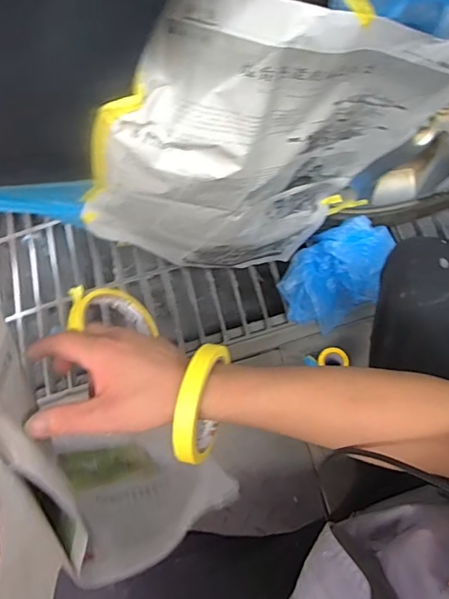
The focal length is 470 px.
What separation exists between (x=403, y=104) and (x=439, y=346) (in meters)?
0.285

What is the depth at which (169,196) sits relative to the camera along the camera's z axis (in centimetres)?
51.2

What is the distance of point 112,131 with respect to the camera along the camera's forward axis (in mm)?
446

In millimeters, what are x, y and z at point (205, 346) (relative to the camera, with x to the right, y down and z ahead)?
(-15, 38, 408)

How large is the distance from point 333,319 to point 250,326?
159mm

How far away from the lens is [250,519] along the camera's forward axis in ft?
2.647

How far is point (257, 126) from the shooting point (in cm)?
43.0

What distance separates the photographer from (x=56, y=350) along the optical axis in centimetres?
41.4

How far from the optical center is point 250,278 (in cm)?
91.6

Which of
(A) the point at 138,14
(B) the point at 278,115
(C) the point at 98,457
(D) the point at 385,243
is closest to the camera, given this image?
(A) the point at 138,14

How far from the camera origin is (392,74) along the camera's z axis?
44.5 cm

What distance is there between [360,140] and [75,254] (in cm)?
62.8

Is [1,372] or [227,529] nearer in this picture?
[1,372]

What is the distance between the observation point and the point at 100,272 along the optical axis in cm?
95.7

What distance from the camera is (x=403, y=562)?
0.346 metres

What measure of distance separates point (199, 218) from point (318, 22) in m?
0.280

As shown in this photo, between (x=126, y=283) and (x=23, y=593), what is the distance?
1.784 feet

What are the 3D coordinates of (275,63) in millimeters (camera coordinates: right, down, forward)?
(43, -200, 382)

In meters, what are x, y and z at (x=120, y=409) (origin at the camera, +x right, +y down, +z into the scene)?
(-0.077, 0.082, 0.379)

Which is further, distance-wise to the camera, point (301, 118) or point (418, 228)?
point (418, 228)

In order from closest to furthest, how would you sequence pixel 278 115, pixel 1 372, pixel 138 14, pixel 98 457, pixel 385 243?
pixel 138 14 < pixel 1 372 < pixel 278 115 < pixel 98 457 < pixel 385 243

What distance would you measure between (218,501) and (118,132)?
14.83 inches
